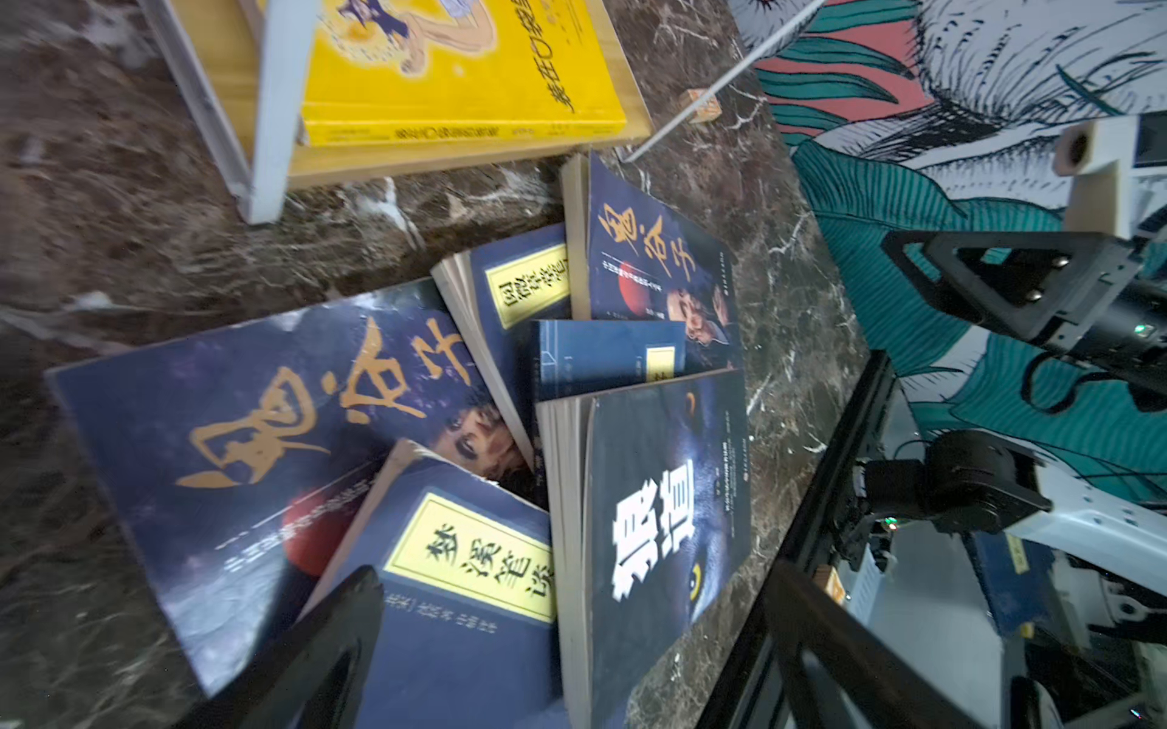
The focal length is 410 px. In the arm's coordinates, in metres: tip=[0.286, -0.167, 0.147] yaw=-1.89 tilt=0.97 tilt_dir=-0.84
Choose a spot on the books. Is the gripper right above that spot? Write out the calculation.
Books: at (284, 410)
Where the gripper would land: (431, 553)
Gap right in the image ≈ -0.058 m
Gap up in the image ≈ 0.051 m
Image right, in the arm's axes = (cos(yaw), sin(yaw)) = (cos(-1.89), sin(-1.89)) = (-0.314, -0.949)
Image up, in the arm's axes = (-sin(yaw), cos(yaw)) = (0.949, -0.314)
Move = gap right * image right + gap up * image up = -0.058 * (-0.314, -0.949) + 0.051 * (0.949, -0.314) = (0.067, 0.039) m
Target = tip + move = (0.286, -0.167) + (0.067, 0.039) = (0.353, -0.128) m
Distance to move = sqrt(0.067^2 + 0.039^2) = 0.078 m
Lined up (within 0.02 m)? 0.078 >= 0.02, so no
